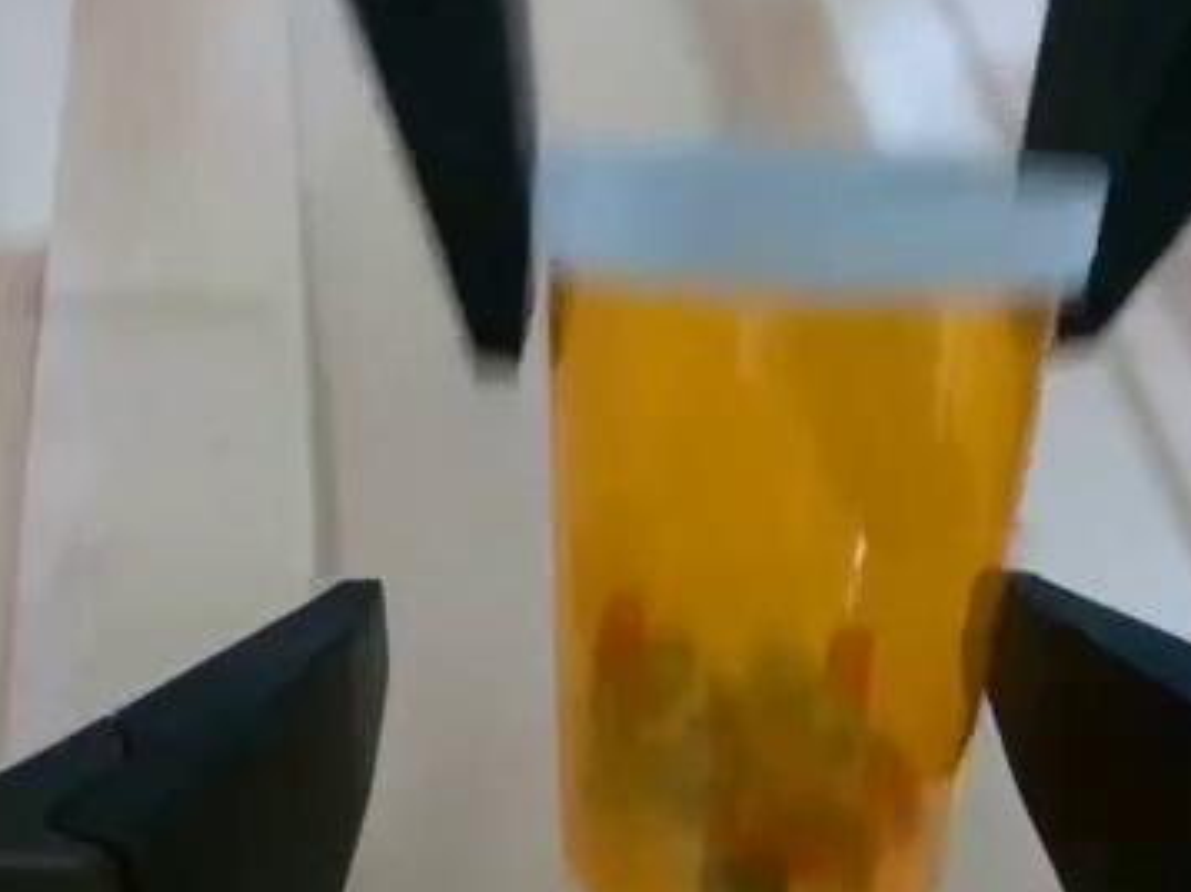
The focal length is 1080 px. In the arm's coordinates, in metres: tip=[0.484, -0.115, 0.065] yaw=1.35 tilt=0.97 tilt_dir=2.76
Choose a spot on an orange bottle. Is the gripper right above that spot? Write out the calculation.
Orange bottle: pixel (810, 294)
Where the gripper would land: (686, 628)
Offset right in the image ≈ -0.006 m, ignoring height (the point only appears right of the landing spot because of the viewpoint)
Offset up in the image ≈ 0.000 m
Image right, in the arm's axes = (cos(yaw), sin(yaw)) = (cos(1.35), sin(1.35)) = (0.219, 0.976)
Image up, in the arm's axes = (-sin(yaw), cos(yaw)) = (-0.976, 0.219)
Move = offset right · image right + offset up · image up = -0.006 · (0.219, 0.976) + 0.000 · (-0.976, 0.219) = (-0.001, -0.006) m
New position = tip + move = (0.484, -0.115) + (-0.001, -0.006) = (0.483, -0.121) m
Length of the move = √((-0.001)² + (-0.006)²) = 0.006 m
Lined up (within 0.02 m)? 0.006 < 0.02, so yes
